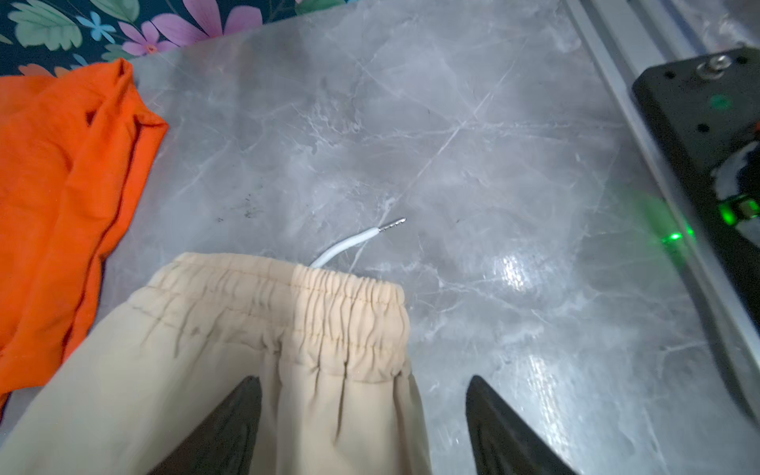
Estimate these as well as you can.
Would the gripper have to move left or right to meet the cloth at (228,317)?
Left

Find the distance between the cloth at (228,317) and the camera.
Roughly 5 inches

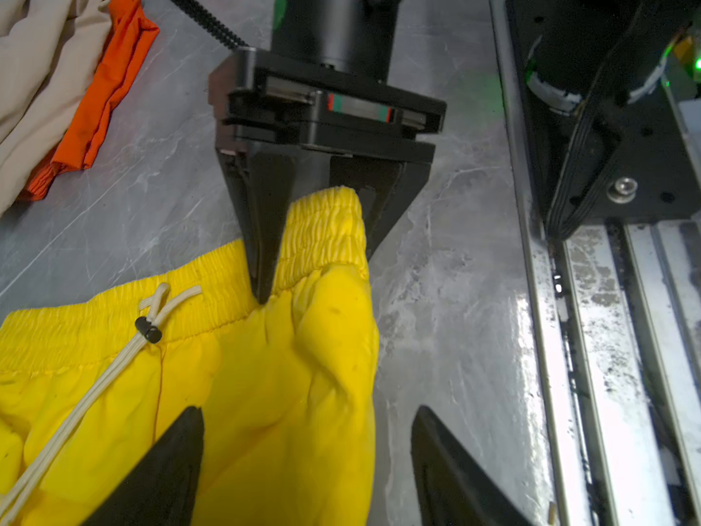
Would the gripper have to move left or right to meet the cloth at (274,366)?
Left

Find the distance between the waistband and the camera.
Roughly 9 inches

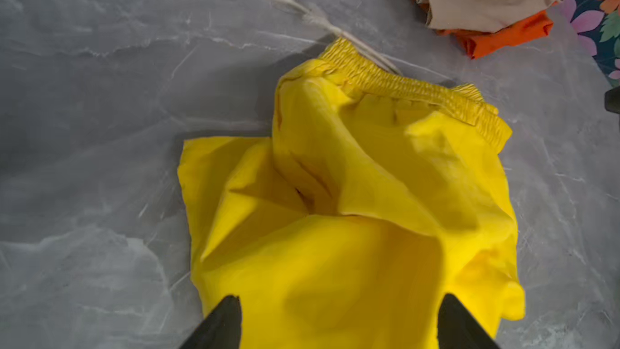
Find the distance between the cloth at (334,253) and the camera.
Roughly 8 inches

